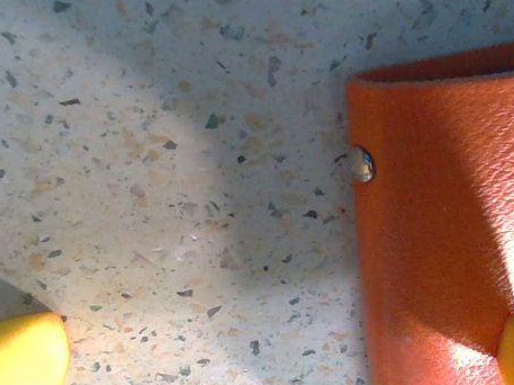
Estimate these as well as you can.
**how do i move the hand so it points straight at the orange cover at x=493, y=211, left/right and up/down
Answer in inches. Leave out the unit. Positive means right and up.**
(+1.5, +1.3)

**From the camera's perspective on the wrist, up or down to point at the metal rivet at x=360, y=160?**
up

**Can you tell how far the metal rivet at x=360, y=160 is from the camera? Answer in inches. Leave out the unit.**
2.9

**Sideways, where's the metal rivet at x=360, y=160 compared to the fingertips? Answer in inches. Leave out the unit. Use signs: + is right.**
+0.5

